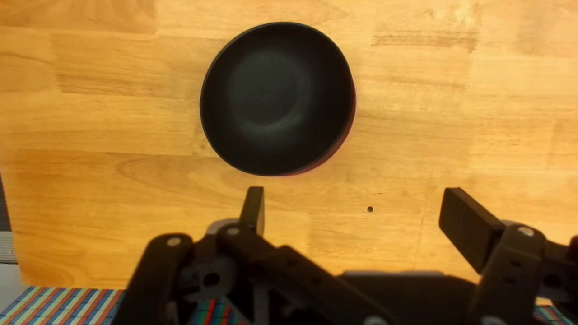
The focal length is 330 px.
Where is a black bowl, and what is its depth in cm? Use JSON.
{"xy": [277, 93], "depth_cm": 43.3}
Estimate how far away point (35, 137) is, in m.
0.45
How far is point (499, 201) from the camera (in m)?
0.48
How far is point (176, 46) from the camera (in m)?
0.42
